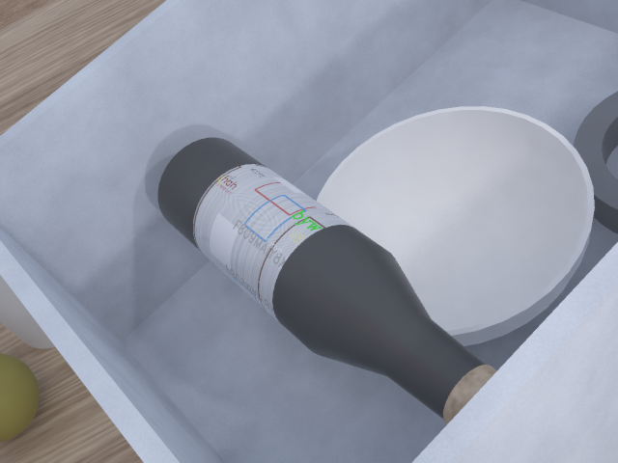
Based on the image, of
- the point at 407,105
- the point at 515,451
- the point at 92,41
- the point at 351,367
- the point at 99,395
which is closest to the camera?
the point at 515,451

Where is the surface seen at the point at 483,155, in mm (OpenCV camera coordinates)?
(106, -46, 485)

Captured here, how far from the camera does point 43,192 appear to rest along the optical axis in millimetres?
443

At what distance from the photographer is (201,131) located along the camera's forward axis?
0.49 metres

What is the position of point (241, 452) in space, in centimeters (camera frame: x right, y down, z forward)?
(-3.8, 12.5, 45.2)

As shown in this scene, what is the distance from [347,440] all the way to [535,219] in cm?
16.7

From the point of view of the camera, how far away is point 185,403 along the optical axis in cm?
48.5

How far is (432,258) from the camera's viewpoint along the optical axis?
1.580ft

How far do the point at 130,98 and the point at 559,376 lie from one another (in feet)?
0.95

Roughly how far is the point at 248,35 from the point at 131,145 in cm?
9.7

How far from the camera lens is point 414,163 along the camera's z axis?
1.631ft

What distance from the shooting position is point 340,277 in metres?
0.35

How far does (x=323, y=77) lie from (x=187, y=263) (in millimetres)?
155

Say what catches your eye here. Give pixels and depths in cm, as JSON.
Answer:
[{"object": "bottle", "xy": [315, 273], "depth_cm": 35.9}]

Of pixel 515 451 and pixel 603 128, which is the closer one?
pixel 515 451

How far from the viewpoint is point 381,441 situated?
0.43m

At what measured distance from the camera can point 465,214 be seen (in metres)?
0.49

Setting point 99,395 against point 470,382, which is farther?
point 470,382
